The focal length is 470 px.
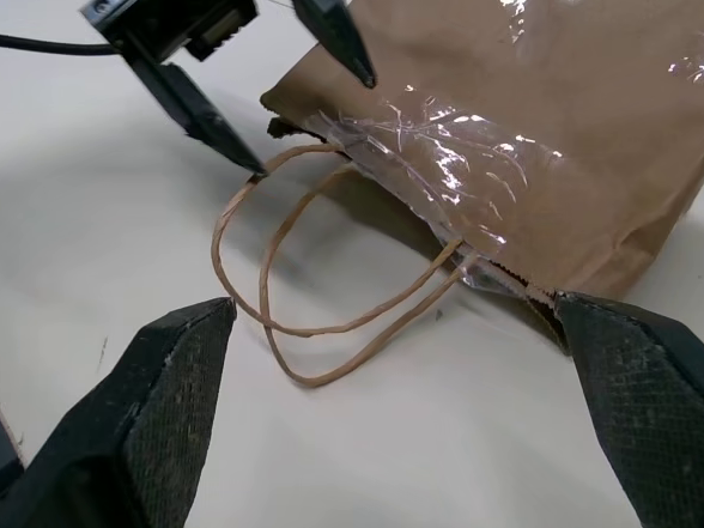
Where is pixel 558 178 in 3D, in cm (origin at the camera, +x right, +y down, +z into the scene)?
(8.5, -3.5, 19.7)

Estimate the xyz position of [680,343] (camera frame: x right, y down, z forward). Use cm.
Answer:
(4.9, 1.2, 7.1)

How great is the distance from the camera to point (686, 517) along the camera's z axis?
0.063 m

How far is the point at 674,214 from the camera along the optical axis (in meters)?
0.185

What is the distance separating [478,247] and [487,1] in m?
0.128

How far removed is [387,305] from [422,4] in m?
0.157

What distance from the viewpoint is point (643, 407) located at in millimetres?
72

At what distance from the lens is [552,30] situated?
8.66 inches

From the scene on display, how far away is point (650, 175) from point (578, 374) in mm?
134

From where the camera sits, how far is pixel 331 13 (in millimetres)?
176

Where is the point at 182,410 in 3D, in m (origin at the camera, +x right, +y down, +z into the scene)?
(-0.026, 0.023, 0.073)

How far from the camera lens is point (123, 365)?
0.068m

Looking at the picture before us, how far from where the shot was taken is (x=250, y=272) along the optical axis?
0.231 meters

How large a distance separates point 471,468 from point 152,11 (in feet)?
0.694

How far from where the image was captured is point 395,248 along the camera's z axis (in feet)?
0.780

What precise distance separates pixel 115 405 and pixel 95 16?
0.180 m

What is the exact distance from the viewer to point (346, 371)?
195 mm

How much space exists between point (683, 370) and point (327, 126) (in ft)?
0.637

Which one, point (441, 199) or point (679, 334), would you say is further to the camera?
point (441, 199)

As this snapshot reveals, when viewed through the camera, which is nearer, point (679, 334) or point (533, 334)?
point (679, 334)
